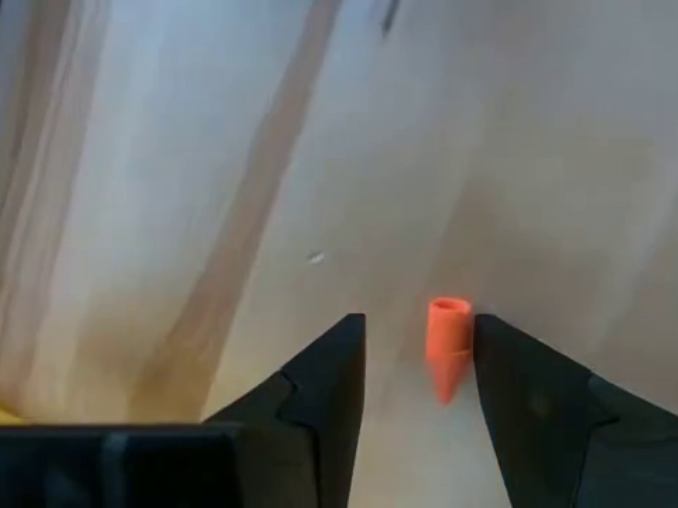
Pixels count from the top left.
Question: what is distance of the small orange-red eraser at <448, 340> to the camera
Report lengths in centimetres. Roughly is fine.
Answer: about 11 centimeters

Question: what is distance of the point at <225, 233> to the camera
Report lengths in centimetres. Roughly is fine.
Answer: about 13 centimeters

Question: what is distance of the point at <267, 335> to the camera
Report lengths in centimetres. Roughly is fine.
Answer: about 13 centimeters

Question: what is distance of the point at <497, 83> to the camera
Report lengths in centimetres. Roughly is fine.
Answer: about 11 centimeters

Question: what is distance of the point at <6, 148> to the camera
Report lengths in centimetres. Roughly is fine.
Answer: about 15 centimeters

